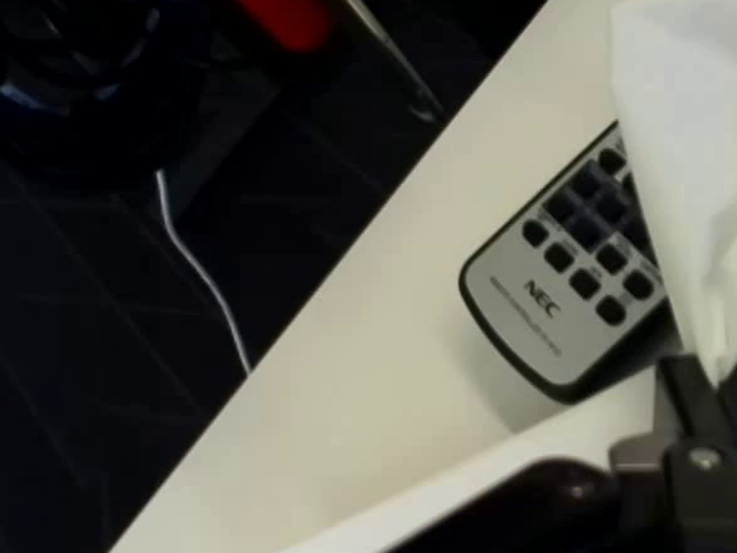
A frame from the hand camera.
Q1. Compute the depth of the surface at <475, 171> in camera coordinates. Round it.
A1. Depth: 11 inches.

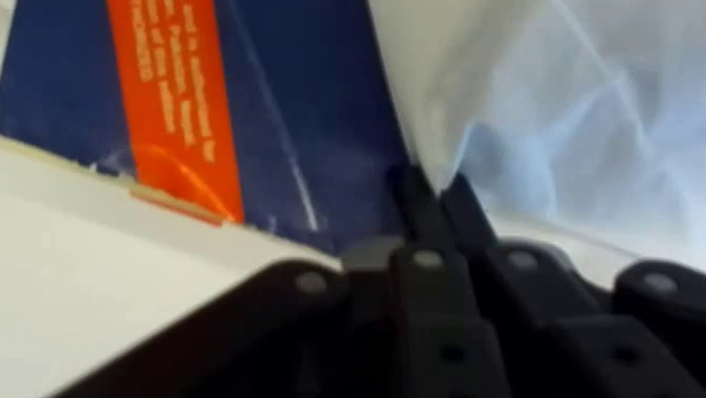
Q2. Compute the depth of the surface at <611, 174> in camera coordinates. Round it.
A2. Depth: 7 inches.

